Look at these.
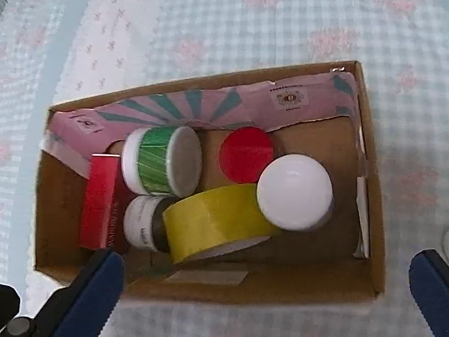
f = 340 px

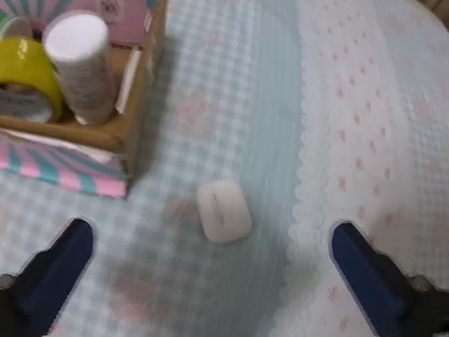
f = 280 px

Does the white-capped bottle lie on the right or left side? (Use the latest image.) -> left
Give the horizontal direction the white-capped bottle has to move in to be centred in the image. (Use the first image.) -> left
